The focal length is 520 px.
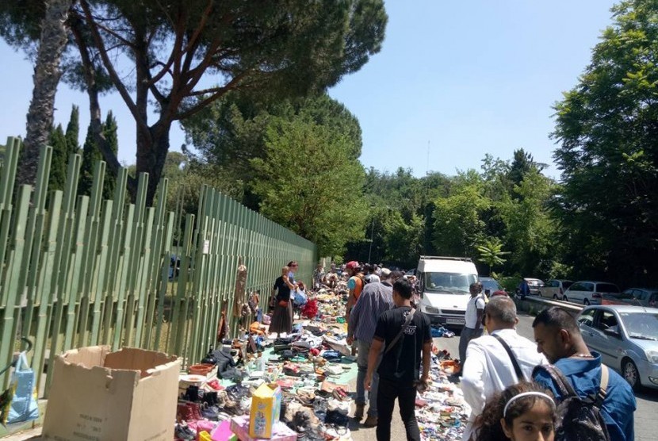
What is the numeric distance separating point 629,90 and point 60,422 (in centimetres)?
3072

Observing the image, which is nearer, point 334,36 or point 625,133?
point 334,36

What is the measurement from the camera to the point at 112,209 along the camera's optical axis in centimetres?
553

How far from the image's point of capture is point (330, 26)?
15.9 metres

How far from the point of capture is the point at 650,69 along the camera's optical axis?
27.2 meters

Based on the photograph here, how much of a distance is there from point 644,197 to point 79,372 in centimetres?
3271

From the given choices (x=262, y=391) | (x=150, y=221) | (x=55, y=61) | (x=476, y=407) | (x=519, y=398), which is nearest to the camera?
(x=519, y=398)

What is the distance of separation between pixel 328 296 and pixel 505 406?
69.9ft

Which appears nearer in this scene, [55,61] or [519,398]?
[519,398]

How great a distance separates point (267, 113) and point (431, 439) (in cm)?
2398

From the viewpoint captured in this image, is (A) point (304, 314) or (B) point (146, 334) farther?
(A) point (304, 314)

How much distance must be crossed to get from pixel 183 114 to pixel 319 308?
8.19 m

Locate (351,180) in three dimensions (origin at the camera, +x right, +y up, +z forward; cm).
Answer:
(118, 210, 2708)

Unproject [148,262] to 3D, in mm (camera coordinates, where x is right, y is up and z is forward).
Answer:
(-2261, -522, 6480)

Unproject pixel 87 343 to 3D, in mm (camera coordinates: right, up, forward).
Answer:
(-2497, -1267, 5348)

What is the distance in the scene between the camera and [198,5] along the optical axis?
13805 millimetres

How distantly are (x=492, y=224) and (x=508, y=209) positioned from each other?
3.97 metres

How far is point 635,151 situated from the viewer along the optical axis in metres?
28.2

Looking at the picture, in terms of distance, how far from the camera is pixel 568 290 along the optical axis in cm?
3309

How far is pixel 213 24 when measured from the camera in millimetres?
14203

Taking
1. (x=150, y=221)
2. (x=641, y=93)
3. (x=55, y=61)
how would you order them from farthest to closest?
(x=641, y=93) → (x=55, y=61) → (x=150, y=221)

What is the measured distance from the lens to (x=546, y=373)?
2.68m

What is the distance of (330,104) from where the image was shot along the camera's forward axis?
38.3 meters
